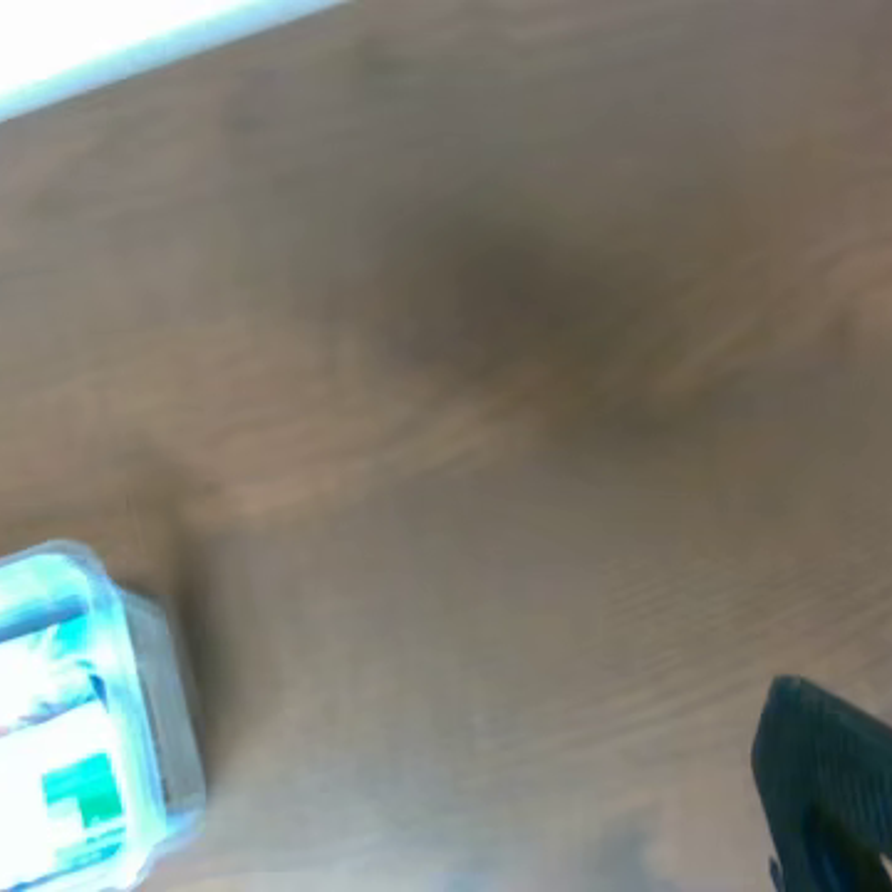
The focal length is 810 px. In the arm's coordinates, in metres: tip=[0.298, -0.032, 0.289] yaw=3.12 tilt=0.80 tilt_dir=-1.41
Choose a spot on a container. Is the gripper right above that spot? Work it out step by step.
Container: at (80, 801)
Going straight down, the gripper lands at: (480, 741)
Gap right in the picture: about -0.166 m
Gap up in the picture: about -0.026 m
Picture right, in the arm's axes = (cos(yaw), sin(yaw)) = (cos(3.12), sin(3.12)) = (-1.000, 0.022)
Picture up, in the arm's axes = (-sin(yaw), cos(yaw)) = (-0.022, -1.000)
Move = gap right * picture right + gap up * picture up = -0.166 * (-1.000, 0.022) + (-0.026) * (-0.022, -1.000) = (0.167, 0.022) m
Goal = tip + move = (0.298, -0.032) + (0.167, 0.022) = (0.465, -0.010) m
Length of the move = sqrt(0.167^2 + 0.022^2) = 0.168 m
Lined up (within 0.02 m)? 0.168 >= 0.02, so no
